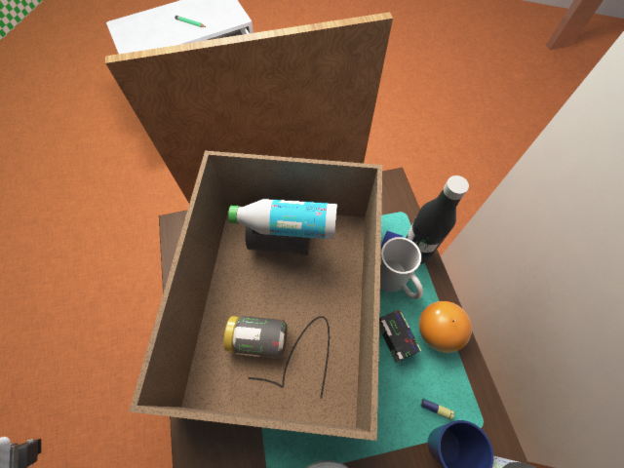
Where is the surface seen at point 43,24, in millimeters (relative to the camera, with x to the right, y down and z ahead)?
(-1614, -1257, 2180)

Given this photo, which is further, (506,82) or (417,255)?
(506,82)

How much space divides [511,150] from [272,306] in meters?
1.59

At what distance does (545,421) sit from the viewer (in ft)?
3.43

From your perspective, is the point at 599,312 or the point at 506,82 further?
the point at 506,82

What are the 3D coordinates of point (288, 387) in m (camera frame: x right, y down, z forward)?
(-0.040, 0.256, 0.605)

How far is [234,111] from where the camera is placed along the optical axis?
839 millimetres

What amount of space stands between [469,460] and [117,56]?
90.0 centimetres

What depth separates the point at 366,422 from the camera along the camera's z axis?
473 millimetres

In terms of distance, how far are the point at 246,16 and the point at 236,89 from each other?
3.178 feet

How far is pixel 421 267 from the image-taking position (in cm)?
70.2

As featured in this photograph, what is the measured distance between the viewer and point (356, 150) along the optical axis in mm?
1077

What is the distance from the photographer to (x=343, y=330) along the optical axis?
64.7 cm

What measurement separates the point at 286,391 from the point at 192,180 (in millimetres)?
659

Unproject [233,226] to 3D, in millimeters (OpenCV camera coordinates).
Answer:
(-160, -15, 740)

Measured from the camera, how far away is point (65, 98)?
1.91m

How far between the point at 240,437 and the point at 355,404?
0.627ft

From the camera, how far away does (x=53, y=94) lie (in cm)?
192.6

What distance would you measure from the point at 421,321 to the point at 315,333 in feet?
0.60

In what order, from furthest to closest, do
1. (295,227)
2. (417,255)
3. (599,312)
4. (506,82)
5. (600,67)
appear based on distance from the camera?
1. (506,82)
2. (599,312)
3. (600,67)
4. (417,255)
5. (295,227)

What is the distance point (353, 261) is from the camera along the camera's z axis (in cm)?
70.5

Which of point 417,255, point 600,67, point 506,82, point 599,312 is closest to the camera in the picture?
point 417,255

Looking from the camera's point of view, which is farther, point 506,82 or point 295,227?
point 506,82
